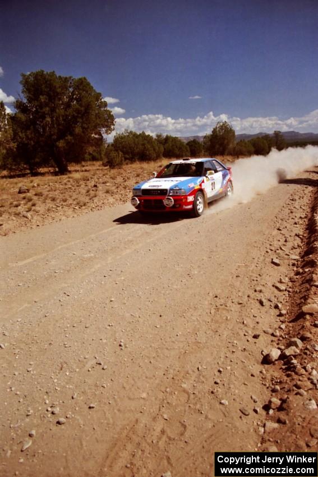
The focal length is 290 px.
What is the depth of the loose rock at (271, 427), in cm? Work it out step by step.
Opposite edges: (264, 426), (278, 426)
Physical size ≈ 10.4 cm
Apparent size = 278 - 264 = 14 px
Depth = focal length * physical size / apparent size = 290 * 10.4 / 14 = 215.4 cm
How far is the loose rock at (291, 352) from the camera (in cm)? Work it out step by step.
Opposite edges: (283, 356), (299, 349)
Physical size ≈ 16.1 cm
Apparent size = sqrt((299 - 283)^2 + (356 - 349)^2) = 17 px
Depth = focal length * physical size / apparent size = 290 * 16.1 / 17 = 274.6 cm
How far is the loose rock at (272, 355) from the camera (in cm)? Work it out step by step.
Opposite edges: (264, 363), (280, 350)
Physical size ≈ 19.5 cm
Apparent size = sqrt((280 - 264)^2 + (363 - 350)^2) = 21 px
Depth = focal length * physical size / apparent size = 290 * 19.5 / 21 = 269.3 cm
